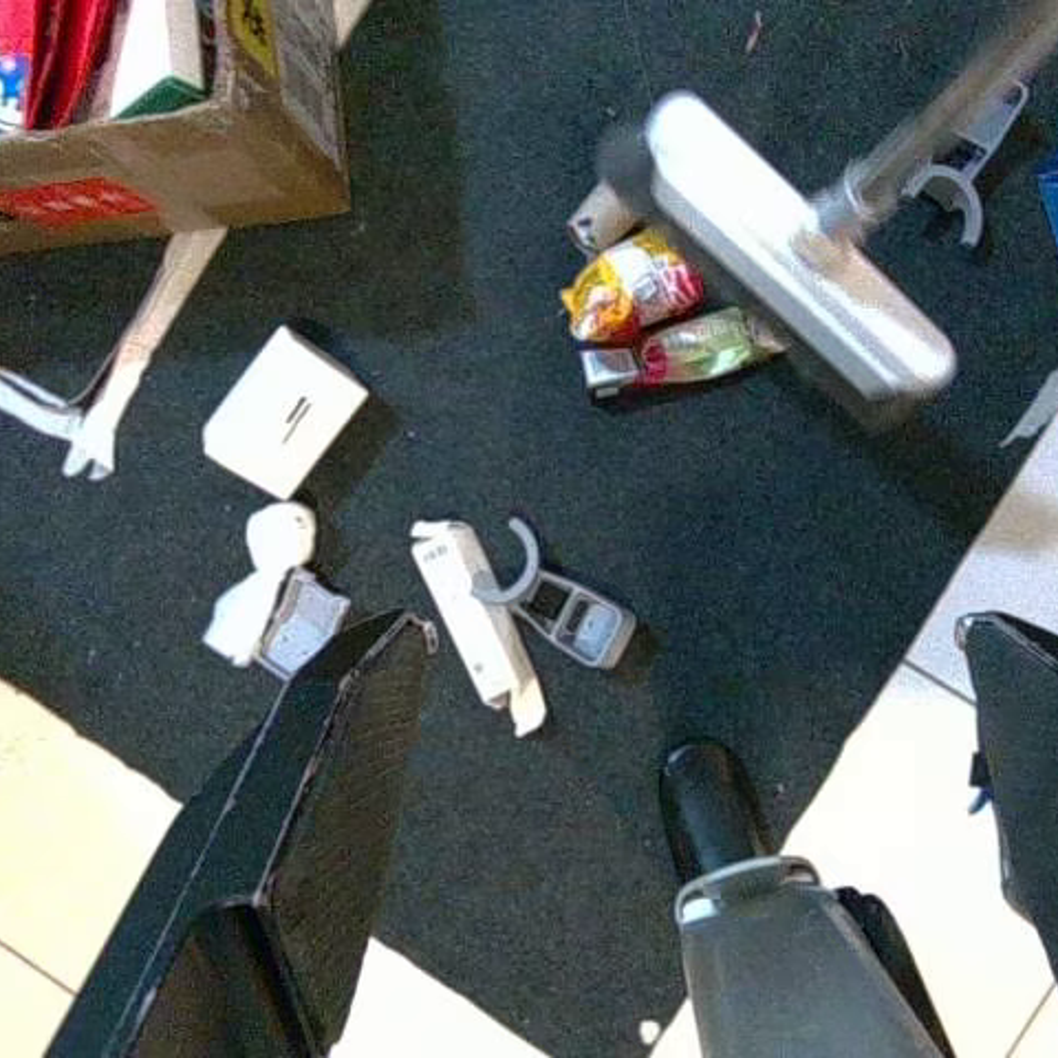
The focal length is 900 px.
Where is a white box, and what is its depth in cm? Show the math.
Location: (285, 408)
Edge pixels: (236, 477), (328, 356)
Apparent size = √((328 − 236)² + (477 − 356)²) = 152 px
Real size ≈ 10.7 cm
Depth = focal length × real size / apparent size = 900 × 10.7 / 152 = 63.4 cm
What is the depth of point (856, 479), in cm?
66.9
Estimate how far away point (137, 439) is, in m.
0.693
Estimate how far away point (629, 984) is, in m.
0.679
